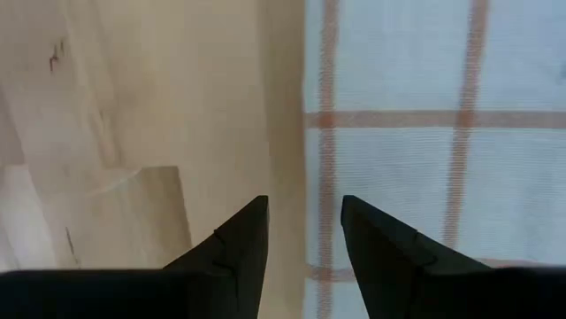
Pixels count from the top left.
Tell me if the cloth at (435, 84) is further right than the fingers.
Yes.

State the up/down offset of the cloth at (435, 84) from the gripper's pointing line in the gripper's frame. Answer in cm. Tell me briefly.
Moving 4.4 cm up aligns it.

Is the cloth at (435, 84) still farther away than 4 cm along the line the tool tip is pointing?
No.

